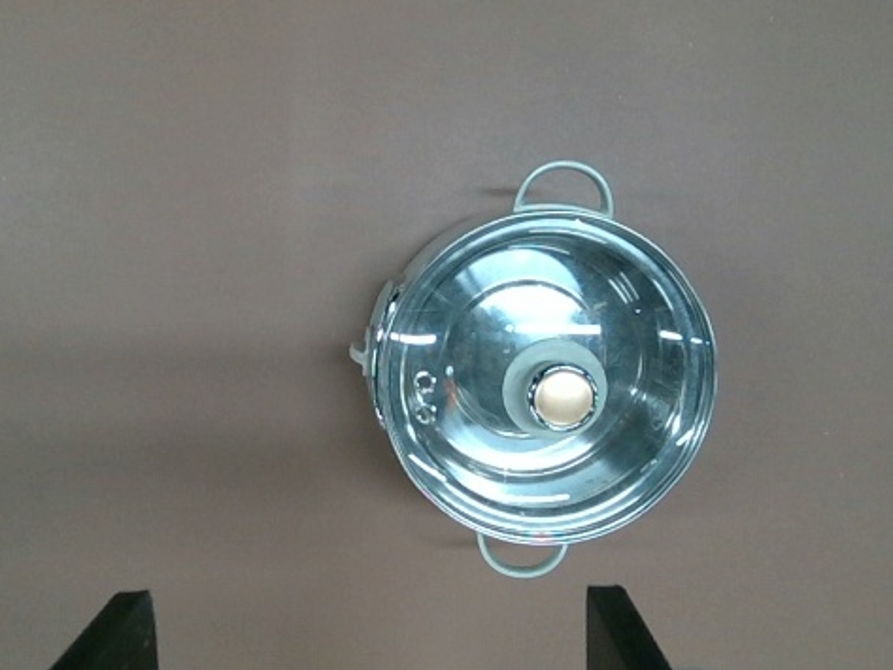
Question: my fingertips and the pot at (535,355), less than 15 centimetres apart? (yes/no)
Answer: no

